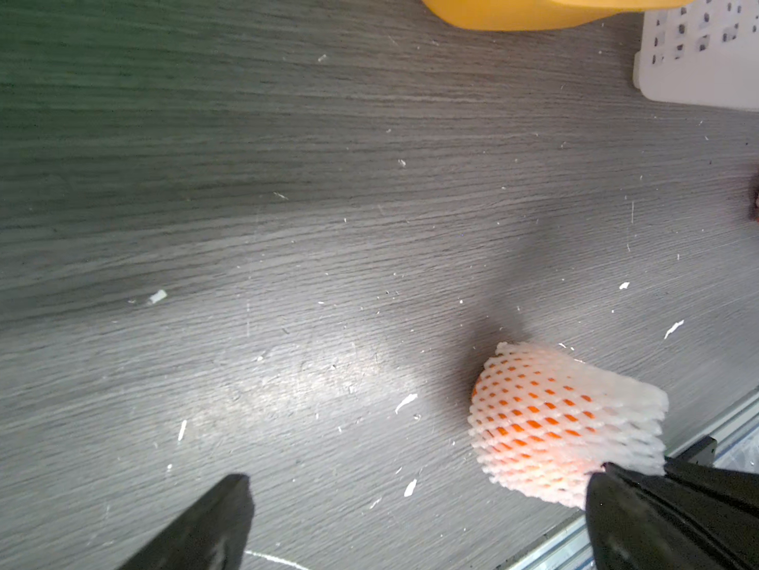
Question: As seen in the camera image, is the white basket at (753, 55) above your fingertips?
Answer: Yes.

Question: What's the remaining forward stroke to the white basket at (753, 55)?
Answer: 14.1 centimeters.

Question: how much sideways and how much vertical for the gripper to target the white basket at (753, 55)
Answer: Right: 17.0 centimeters; up: 11.2 centimeters.

